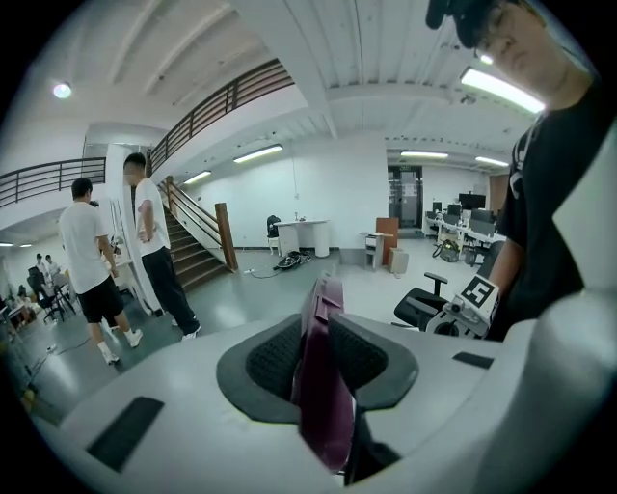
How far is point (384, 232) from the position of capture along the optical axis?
2.723m

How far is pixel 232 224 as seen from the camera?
12.500 feet

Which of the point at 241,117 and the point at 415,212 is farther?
the point at 415,212

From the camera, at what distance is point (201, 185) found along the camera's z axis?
379.0cm

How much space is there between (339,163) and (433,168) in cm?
367.2

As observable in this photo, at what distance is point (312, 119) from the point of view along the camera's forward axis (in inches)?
81.83

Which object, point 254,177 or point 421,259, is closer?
point 421,259

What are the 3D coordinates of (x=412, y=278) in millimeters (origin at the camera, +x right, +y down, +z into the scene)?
(1717, 584, 2177)

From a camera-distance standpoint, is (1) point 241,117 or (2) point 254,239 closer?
(1) point 241,117

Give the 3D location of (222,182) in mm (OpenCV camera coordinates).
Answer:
(-2551, -1751, 3552)

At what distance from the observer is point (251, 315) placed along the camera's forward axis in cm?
142.7

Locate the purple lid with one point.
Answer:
[323,386]

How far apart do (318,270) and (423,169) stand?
4817mm

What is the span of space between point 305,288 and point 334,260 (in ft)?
3.298

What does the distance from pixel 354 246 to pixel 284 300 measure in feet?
6.598

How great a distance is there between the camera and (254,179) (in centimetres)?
328.7

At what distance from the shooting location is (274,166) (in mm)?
3078

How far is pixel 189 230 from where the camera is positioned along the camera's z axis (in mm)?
2885
